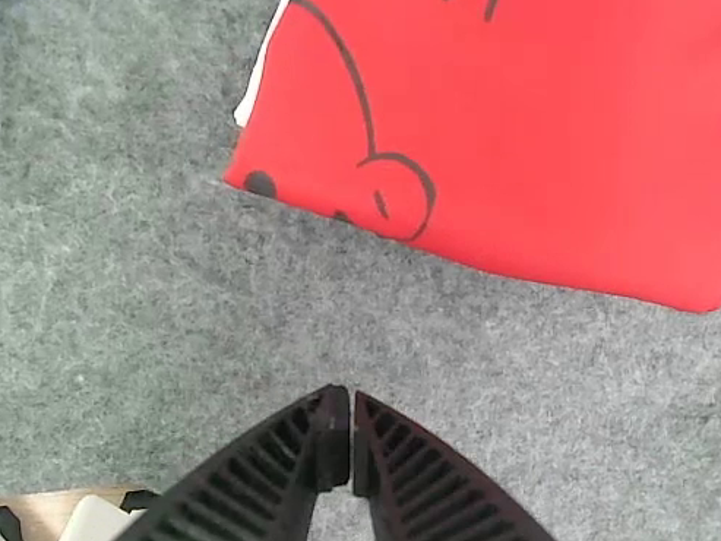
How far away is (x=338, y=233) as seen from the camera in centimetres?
25.4

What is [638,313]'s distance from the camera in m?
0.281

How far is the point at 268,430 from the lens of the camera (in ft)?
0.381

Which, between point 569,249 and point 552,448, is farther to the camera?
point 552,448

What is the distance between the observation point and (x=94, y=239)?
0.240 meters

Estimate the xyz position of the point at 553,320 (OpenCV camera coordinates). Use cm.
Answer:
(8.2, 2.1, 27.5)

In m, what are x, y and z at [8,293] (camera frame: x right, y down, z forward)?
(-0.123, 0.008, 0.238)

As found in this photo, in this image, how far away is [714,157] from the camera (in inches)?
7.10

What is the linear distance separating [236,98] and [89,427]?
0.132m

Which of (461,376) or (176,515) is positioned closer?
(176,515)

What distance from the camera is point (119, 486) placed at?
25.3cm

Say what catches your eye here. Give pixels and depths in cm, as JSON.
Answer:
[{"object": "flat folded red shirt", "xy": [528, 110], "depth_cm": 18.2}]

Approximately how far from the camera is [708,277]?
0.598ft

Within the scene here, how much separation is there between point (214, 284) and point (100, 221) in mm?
44

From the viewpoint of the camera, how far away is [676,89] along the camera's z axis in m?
0.181

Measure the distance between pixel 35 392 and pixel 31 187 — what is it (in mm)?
73

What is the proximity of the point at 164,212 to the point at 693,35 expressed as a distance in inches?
7.07

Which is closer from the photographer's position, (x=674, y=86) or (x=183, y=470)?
(x=674, y=86)
